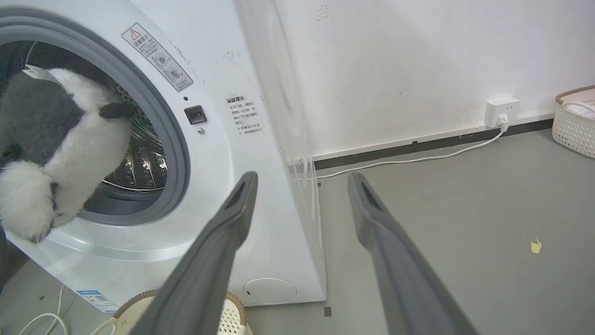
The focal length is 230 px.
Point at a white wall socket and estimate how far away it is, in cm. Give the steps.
Location: (501, 112)
Edges: (485, 112), (519, 112)
Apparent size = 519 - 485 = 34 px
Actual size ≈ 11.0 cm
Depth = focal length * actual size / apparent size = 230 * 11.0 / 34 = 74.4 cm
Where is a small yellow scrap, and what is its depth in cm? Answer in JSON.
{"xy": [535, 246], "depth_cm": 49.7}
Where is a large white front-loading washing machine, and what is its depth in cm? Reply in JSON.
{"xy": [267, 217], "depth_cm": 35.5}
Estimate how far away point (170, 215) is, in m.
0.395
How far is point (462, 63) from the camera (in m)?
0.713
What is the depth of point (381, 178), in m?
0.817
